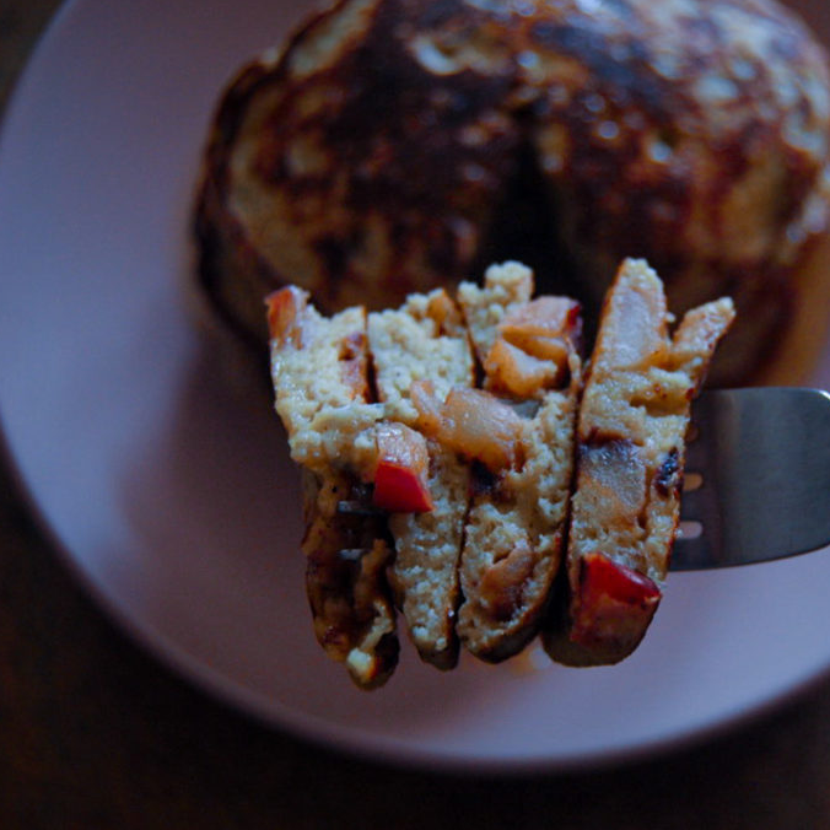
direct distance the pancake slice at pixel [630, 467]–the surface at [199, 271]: 14 centimetres.
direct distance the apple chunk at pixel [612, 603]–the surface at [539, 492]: 2 centimetres.
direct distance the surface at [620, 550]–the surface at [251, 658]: 11 centimetres.
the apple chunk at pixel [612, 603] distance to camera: 23 centimetres.
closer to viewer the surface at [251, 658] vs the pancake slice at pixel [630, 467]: The pancake slice at pixel [630, 467].
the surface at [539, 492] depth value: 24 centimetres.
